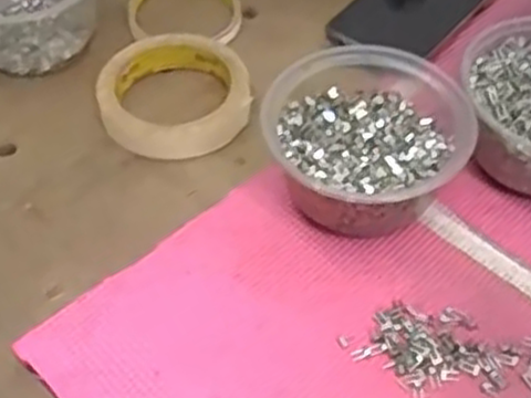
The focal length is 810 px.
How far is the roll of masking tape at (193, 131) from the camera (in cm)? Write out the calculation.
Edge pixels: (95, 96), (253, 97)
True size ≈ 10.4 cm
Apparent size = sqrt((253 - 95)^2 + (97 - 96)^2) = 158 px
Distance from the camera = focal length * true size / apparent size = 810 * 10.4 / 158 = 53.3 cm
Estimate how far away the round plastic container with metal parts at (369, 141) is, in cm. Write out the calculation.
Edge pixels: (261, 130), (478, 130)
True size ≈ 12.7 cm
Apparent size = 478 - 261 = 217 px
Distance from the camera = focal length * true size / apparent size = 810 * 12.7 / 217 = 47.4 cm
